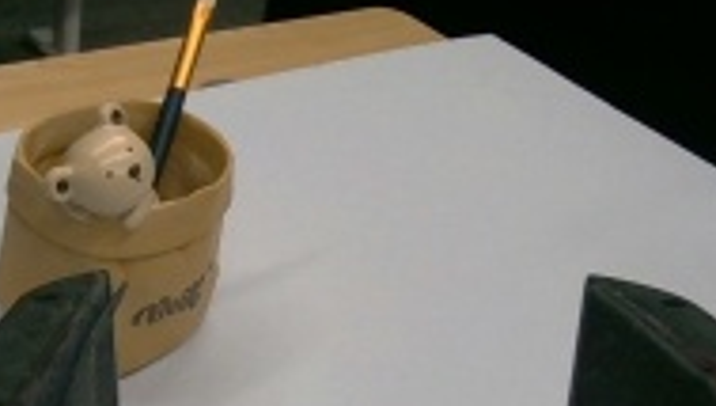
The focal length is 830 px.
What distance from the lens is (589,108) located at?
24.50 inches

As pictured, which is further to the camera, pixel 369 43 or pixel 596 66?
pixel 596 66

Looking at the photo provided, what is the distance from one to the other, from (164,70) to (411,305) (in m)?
0.262

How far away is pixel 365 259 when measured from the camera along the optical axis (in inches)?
15.82

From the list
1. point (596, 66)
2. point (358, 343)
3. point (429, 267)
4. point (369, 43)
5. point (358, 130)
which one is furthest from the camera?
point (596, 66)

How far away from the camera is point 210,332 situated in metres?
0.332

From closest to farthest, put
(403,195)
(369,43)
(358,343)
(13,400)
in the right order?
(13,400), (358,343), (403,195), (369,43)

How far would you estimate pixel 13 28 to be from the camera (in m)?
1.964

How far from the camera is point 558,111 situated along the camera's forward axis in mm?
604

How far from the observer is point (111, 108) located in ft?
0.815

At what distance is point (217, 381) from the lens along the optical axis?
12.24 inches

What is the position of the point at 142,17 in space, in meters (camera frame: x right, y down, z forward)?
(-0.578, -0.491, 2.201)

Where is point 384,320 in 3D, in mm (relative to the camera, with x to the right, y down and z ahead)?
(11, 53, 368)

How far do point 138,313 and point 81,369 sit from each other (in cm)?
20.5

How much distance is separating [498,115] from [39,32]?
1637mm

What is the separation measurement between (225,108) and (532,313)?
211mm

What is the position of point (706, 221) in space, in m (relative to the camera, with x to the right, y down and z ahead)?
(0.210, 0.013, 0.528)

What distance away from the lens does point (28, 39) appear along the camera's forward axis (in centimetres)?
192.1

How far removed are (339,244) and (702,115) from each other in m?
0.621

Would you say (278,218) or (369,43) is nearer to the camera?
(278,218)

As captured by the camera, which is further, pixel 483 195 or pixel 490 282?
pixel 483 195

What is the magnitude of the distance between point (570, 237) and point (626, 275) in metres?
0.036

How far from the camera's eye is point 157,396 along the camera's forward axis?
0.297 meters
